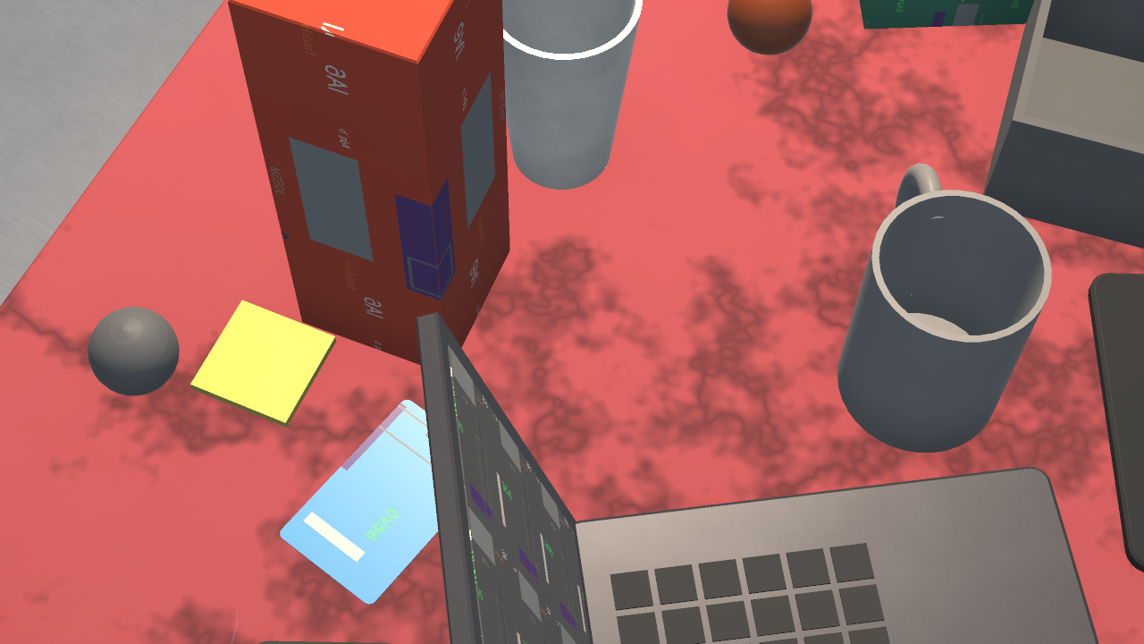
I want to know how far the ball located at <133, 351> is from the camera. Answer in centimeters. Answer in JSON. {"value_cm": 78.2}
I want to know how far the cup located at <565, 88> is from the camera. Answer in centimeters. Answer in JSON. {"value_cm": 79.0}
I want to know how far the card located at <372, 508> is from the camera. Answer in centimeters. Answer in JSON. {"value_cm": 78.5}
I want to know how far the point at <58, 525> is from the camera. Answer in centimeters. Answer in JSON. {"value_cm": 78.0}
I want to know how far the tile located at <264, 363> is from the camera. Answer in centimeters. Answer in JSON. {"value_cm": 81.7}
I want to know how far the point at <337, 414> is from the camera. Answer in centimeters. Answer in JSON. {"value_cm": 80.9}
Are the camera and the point at <413, 488> separated by more than 50 cm? Answer in JSON. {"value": true}
Looking at this photo, is the point at <974, 80> or the point at <996, 580> farther from where the picture was taken? Answer in JSON. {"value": "point at <974, 80>"}
